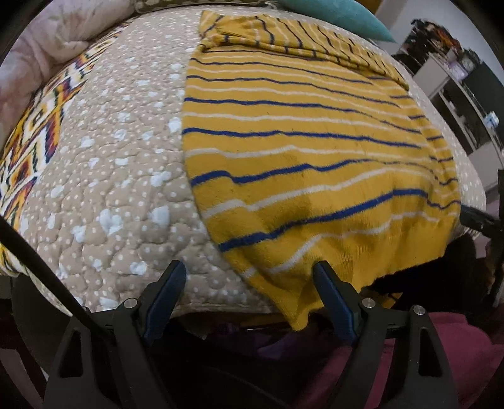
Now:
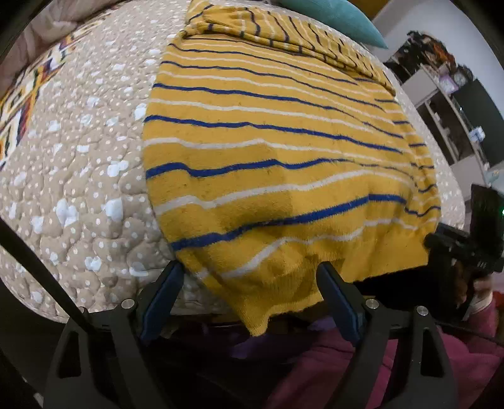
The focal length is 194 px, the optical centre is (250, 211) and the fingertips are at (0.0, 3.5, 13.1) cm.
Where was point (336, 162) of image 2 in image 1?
[362, 162]
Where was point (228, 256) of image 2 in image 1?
[273, 253]
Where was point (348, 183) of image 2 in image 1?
[374, 181]
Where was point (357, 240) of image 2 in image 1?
[385, 234]
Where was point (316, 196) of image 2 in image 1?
[347, 194]
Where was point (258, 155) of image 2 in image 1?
[291, 160]
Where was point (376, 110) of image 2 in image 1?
[393, 107]
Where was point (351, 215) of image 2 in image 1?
[379, 210]
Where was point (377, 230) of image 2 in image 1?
[403, 223]
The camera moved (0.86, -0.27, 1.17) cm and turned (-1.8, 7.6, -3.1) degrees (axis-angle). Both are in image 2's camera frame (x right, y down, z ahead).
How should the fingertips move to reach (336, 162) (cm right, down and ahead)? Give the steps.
In image 1: (362, 162)
Lens distortion: too large to triangulate
Depth ≈ 12.9 cm
Right of the camera ≈ 6.3 cm
Down from the camera ≈ -3.6 cm
Offset = (right, down, depth) − fingertips = (6.3, -3.6, 12.9) − (0.0, 3.5, 13.1) = (6.3, -7.1, -0.2) cm
Between the fingers? no
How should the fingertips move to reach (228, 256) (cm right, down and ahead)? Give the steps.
In image 1: (273, 253)
Lens distortion: small
Without the rotation = (273, 253) rotated by (1.8, -7.6, 3.1) degrees = (245, 247)
Disparity in x = 245 − 228 = 17 px
Pixels from centre = 245 − 250 = -5 px
Depth = (focal length × move right − pixels from centre × move ahead) ÷ disparity = (194 × 0.86 − (-5) × 1.17) ÷ 17 = (166.84 − (-5.85)) ÷ 17 = 172.69 ÷ 17 = 10.2 cm
Right of the camera = (x − centre x) × depth ÷ focal length = (228 − 250) × 10.2 ÷ 194 = -1.2 cm
Down from the camera = (y − centre y) × depth ÷ focal length = (256 − 211) × 10.2 ÷ 194 = 2.4 cm
Offset = (right, down, depth) − fingertips = (-1.2, 2.4, 10.2) − (0.0, 3.5, 13.1) = (-1.2, -1.1, -2.9) cm
Between the fingers? maybe
